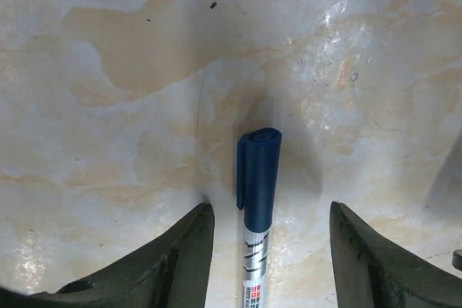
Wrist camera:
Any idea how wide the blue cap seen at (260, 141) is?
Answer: 0.6 in.
